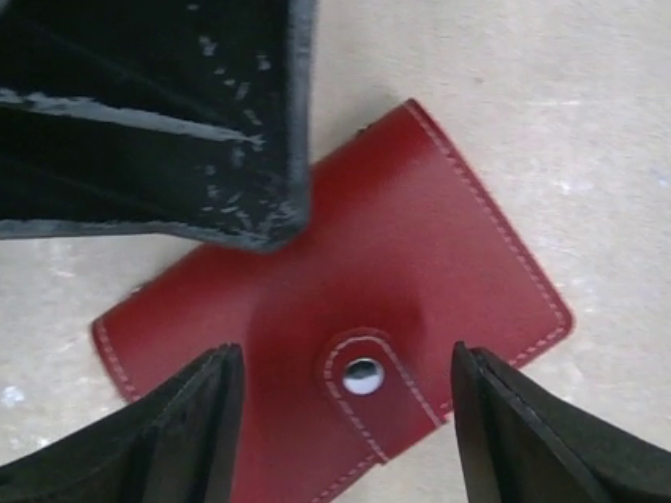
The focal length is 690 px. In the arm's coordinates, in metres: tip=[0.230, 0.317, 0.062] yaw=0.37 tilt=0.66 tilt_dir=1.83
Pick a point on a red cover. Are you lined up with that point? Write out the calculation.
Red cover: at (407, 277)
Spot straight below the gripper: (338, 345)
Offset right in the image ~ 0.017 m
Offset up in the image ~ 0.017 m
Image right, in the arm's axes = (cos(yaw), sin(yaw)) = (cos(0.37), sin(0.37)) = (0.932, 0.362)
Image up, in the arm's axes = (-sin(yaw), cos(yaw)) = (-0.362, 0.932)
Move = offset right * image right + offset up * image up = 0.017 * (0.932, 0.362) + 0.017 * (-0.362, 0.932) = (0.010, 0.022) m
New position = tip + move = (0.230, 0.317) + (0.010, 0.022) = (0.240, 0.339) m
Length of the move = sqrt(0.010**2 + 0.022**2) = 0.024 m
Lined up (within 0.02 m)? 0.024 >= 0.02, so no
